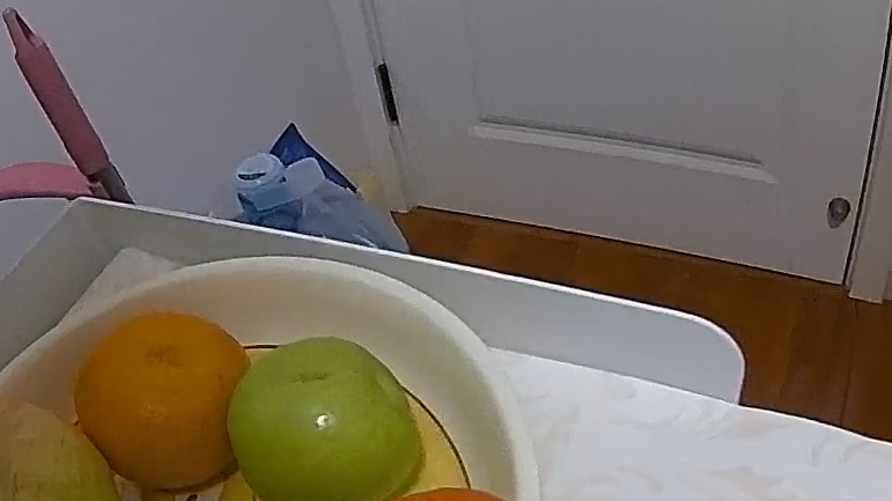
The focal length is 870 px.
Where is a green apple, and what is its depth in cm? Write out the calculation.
Position in the image: (321, 424)
Edges: (235, 457), (409, 403)
Apparent size = √((409 - 235)² + (457 - 403)²) = 182 px
Physical size ≈ 5.1 cm
Depth = focal length · physical size / apparent size = 870 · 5.1 / 182 = 24.4 cm
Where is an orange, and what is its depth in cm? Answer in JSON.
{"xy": [154, 388], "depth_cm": 24.5}
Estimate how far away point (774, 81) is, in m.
1.079
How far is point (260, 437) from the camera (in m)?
0.231
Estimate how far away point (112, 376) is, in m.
0.246
